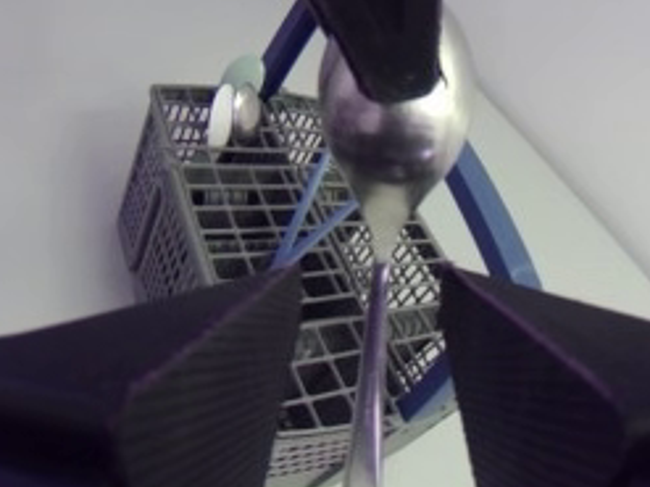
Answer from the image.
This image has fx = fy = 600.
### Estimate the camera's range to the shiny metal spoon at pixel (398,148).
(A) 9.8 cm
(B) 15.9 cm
A

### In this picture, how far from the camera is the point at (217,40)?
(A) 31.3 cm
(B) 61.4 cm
B

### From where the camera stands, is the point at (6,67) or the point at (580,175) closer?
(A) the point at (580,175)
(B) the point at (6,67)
B

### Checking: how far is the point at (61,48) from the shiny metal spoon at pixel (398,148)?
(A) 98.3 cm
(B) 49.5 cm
B

